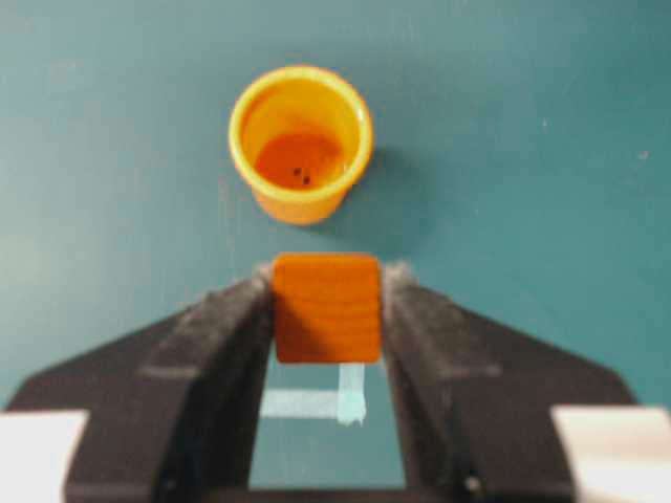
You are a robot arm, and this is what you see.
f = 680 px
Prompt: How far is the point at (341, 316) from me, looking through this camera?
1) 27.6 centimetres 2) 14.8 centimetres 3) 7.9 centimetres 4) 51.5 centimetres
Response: 2

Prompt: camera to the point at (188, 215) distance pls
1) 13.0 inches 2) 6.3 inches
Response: 1

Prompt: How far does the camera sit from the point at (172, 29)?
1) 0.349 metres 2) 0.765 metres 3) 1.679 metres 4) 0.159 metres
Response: 1

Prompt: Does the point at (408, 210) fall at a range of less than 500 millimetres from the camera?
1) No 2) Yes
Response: 2

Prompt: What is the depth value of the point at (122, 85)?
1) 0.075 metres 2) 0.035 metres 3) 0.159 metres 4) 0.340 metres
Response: 4

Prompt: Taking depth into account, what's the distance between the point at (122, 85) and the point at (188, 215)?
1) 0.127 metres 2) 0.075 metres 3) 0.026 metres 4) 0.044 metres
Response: 2

